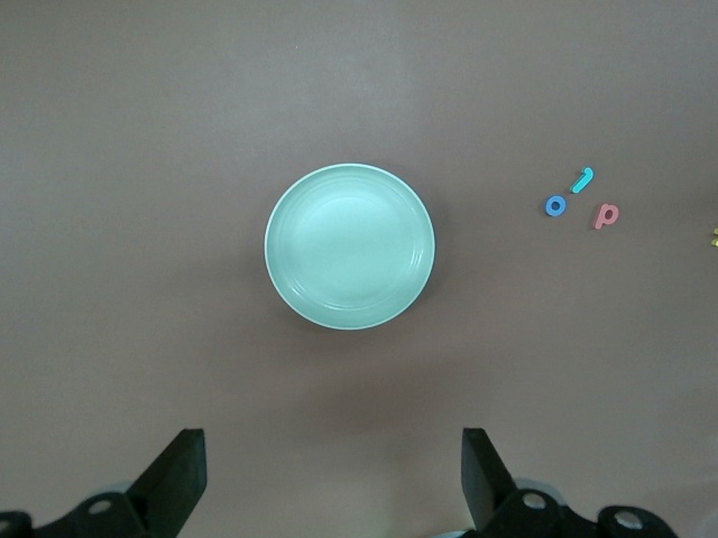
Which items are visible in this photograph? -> A plate, several small coloured letter-like pieces and two black gripper fingers are visible on or above a plain surface.
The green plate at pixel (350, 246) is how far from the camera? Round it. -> Close to 53 centimetres.
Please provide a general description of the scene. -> The photograph looks down on a plain, greyish-brown surface with a round, pale turquoise item of dishware near the centre. A few small, colourful pieces, some shaped like letters, lie towards the right. Two dark gripper fingers extend into view along the bottom edge.
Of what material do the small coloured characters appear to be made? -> Plastic or foam, by appearance.
